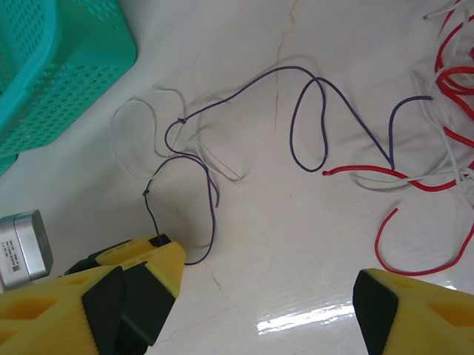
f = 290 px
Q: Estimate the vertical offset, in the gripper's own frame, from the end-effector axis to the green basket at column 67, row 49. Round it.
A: Up 6 centimeters
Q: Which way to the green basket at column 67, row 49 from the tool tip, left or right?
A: Left
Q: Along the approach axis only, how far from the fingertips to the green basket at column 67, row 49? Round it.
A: ~15 centimeters
